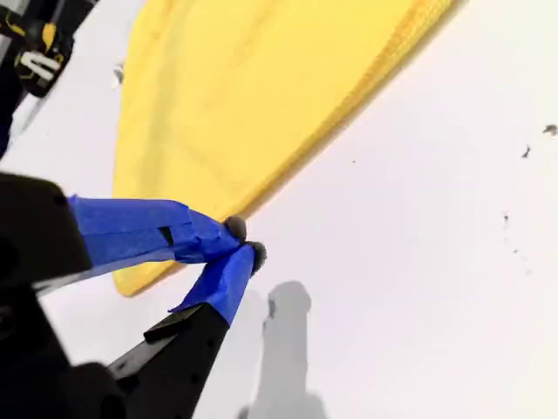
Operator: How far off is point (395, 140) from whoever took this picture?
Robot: 5.7 inches
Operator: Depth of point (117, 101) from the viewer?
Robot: 14.8 inches
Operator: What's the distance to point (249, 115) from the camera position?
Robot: 8.1 inches
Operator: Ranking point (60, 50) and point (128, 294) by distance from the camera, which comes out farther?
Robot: point (60, 50)
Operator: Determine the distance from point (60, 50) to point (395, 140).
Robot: 24.5 inches
